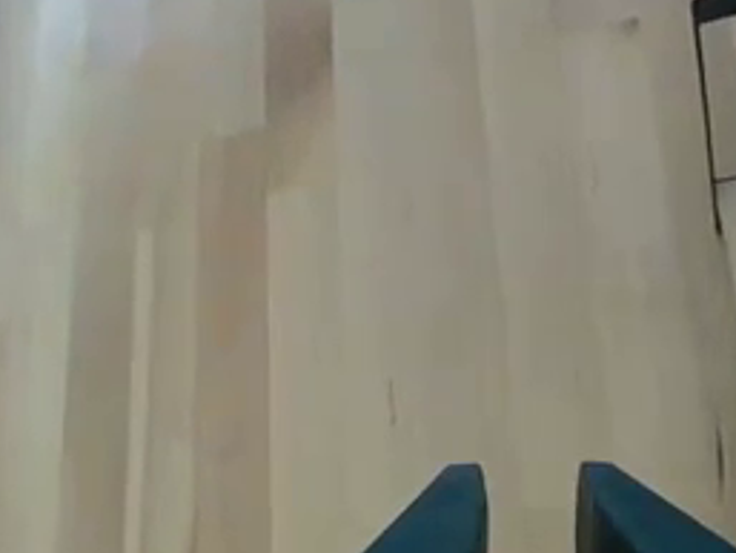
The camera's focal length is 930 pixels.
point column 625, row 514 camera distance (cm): 8.6
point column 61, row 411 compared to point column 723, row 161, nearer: point column 723, row 161
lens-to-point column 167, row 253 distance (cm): 59.8
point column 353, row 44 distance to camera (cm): 60.0
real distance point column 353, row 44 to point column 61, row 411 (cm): 29.3
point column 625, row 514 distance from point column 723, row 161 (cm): 43.1
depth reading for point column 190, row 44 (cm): 65.4
